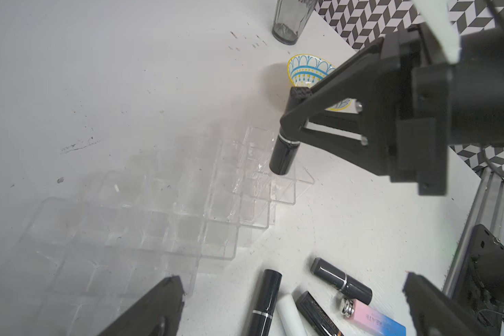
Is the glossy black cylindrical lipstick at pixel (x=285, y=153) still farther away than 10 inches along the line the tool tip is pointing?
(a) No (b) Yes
(a) No
